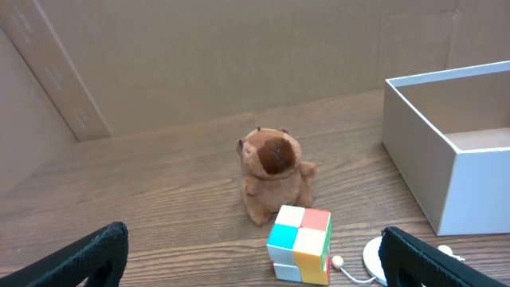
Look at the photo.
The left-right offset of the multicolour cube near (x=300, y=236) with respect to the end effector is 4.0 centimetres right.
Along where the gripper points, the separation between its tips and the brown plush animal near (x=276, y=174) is 16.4 centimetres.
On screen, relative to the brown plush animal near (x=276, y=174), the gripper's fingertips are lower.
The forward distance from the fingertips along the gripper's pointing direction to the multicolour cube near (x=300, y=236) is 10.0 centimetres.
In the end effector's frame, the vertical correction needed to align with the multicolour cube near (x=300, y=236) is 10.3 centimetres down.
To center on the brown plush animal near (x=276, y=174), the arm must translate right.
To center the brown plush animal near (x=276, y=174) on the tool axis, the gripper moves 2.3 centimetres right and 8.0 centimetres down.
